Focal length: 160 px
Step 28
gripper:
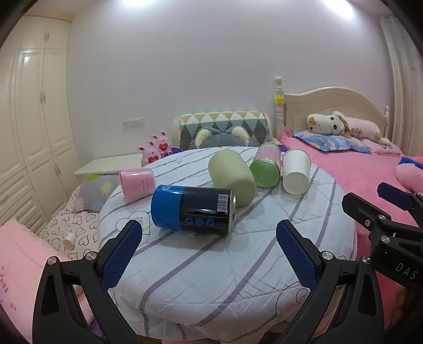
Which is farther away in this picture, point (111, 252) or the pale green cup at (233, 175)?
The pale green cup at (233, 175) is further.
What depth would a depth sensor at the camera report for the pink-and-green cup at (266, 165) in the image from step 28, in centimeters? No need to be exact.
The camera is 30 centimetres from the pink-and-green cup at (266, 165) in the image from step 28.
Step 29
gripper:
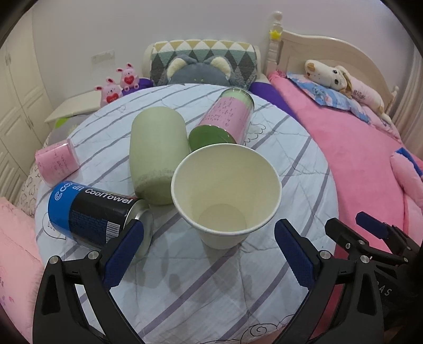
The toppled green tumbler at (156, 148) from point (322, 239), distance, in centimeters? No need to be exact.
My estimate is 22 centimetres.
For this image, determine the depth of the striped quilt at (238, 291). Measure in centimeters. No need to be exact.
It's about 12 centimetres away.
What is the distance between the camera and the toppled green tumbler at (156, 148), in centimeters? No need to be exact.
Depth: 15 centimetres.
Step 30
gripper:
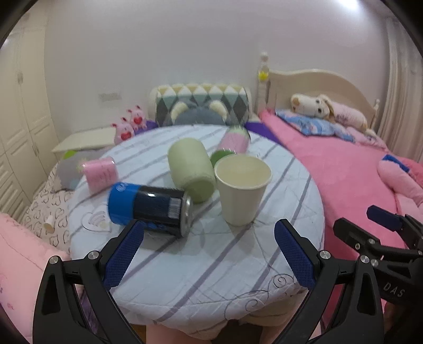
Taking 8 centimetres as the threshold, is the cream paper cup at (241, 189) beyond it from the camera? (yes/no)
yes
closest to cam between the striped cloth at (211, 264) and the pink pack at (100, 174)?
Looks like the striped cloth.
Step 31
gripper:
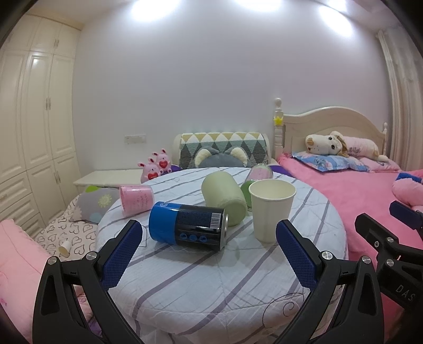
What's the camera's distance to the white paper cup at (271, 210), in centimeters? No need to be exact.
20 centimetres.
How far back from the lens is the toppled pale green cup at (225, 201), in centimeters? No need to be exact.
Looks like 26 centimetres.
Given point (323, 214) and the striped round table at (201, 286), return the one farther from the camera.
Point (323, 214) is the farther one.
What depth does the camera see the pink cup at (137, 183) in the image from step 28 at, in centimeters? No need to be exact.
I'd say 29 centimetres.
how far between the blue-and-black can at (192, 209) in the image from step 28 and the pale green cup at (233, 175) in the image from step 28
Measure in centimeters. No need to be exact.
9 centimetres or so.
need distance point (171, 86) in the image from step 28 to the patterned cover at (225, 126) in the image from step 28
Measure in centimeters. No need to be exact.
It's about 58 centimetres.
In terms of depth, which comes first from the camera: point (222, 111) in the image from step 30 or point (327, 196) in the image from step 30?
Point (327, 196) in the image from step 30.
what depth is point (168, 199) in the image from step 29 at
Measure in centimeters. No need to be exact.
I'd say 17 centimetres.
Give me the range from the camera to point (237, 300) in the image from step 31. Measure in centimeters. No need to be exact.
Looks like 14 centimetres.
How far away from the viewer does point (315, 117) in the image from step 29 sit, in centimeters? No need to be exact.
I'd estimate 61 centimetres.
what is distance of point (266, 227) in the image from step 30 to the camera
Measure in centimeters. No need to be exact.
Estimated at 22 centimetres.
